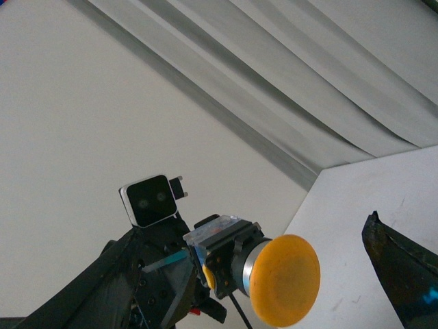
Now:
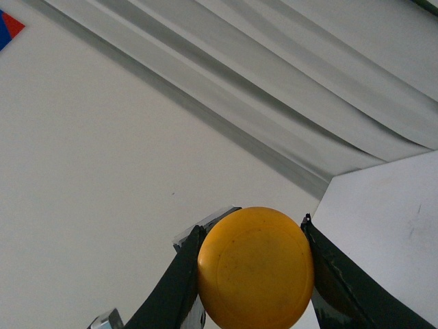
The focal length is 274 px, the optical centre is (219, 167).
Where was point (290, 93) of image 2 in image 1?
[289, 82]
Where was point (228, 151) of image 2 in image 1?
[222, 136]
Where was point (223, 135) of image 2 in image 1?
[218, 120]
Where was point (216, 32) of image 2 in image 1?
[221, 13]
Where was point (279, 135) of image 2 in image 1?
[274, 124]
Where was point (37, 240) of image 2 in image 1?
[23, 213]
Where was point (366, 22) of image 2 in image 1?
[371, 14]
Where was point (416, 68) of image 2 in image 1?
[414, 65]
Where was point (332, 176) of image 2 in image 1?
[322, 169]
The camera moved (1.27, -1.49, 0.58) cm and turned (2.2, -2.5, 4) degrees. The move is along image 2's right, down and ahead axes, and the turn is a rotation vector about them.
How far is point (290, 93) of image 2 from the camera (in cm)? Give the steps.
In image 1: (289, 82)
Lens distortion: small
Without the rotation = (289, 82) rotated by (-2.2, 2.5, -4) degrees = (295, 87)
Parallax in y = 87 - 93 = -6 px, too small to triangulate
Depth ≈ 60.6 cm
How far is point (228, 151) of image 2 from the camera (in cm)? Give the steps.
In image 1: (222, 136)
Lens distortion: small
Without the rotation = (222, 136) rotated by (-2.2, 2.5, -4) degrees = (232, 146)
Parallax in y = 146 - 151 = -5 px, too small to triangulate
Depth ≈ 90.4 cm
